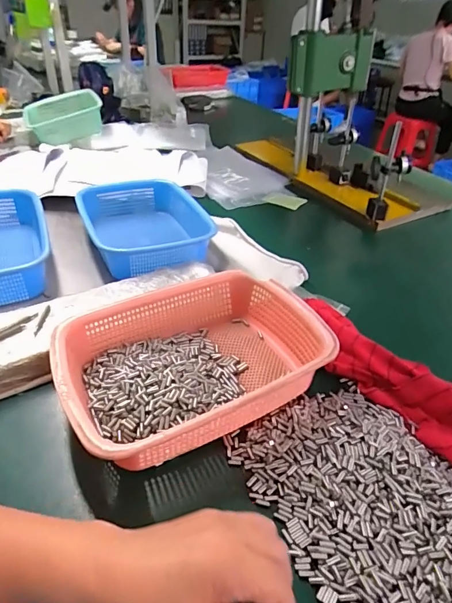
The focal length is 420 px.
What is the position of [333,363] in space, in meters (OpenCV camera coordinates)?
(0.139, 0.081, 0.537)

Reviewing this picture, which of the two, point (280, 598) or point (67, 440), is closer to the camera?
point (280, 598)

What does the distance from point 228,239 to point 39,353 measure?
1.428 feet

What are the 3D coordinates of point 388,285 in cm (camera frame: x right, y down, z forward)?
(35.0, -3.4, 89.6)

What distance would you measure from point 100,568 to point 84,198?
27.31 inches

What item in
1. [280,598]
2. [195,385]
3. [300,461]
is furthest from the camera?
[195,385]

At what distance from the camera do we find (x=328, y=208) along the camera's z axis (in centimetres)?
93.3

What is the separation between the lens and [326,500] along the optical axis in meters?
0.393

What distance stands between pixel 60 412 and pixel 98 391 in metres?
0.048

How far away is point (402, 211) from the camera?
93.0cm

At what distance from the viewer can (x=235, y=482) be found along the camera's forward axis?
0.415 metres

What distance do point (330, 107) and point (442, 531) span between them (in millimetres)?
967

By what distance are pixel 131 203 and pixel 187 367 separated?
48.0 centimetres

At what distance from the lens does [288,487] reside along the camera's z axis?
405mm

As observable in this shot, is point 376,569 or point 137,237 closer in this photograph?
point 376,569

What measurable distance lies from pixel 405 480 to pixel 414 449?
41 mm

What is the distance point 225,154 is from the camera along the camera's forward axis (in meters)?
1.193

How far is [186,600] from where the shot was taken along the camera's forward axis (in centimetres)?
24.4

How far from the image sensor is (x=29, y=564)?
25.8 centimetres

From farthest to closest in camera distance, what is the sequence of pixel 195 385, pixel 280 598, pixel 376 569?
pixel 195 385, pixel 376 569, pixel 280 598

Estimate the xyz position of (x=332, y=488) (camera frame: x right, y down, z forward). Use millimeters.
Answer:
(102, 180, 400)

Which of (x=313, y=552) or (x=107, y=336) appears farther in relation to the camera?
(x=107, y=336)

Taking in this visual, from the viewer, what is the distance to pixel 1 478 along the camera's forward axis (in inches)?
16.09
